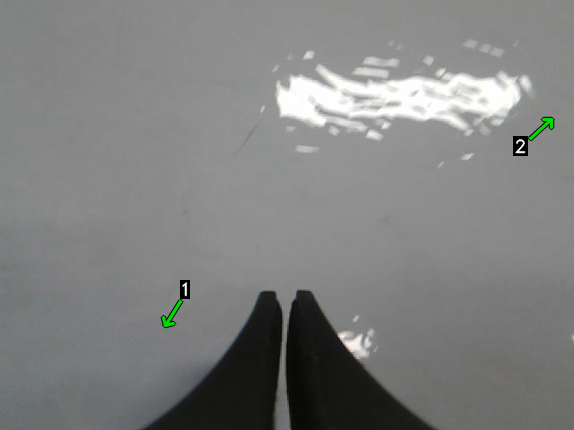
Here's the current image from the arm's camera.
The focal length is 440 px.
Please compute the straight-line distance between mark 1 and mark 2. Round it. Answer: Around 19 cm
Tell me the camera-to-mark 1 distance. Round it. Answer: Around 17 cm
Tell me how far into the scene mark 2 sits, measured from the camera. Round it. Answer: Around 20 cm
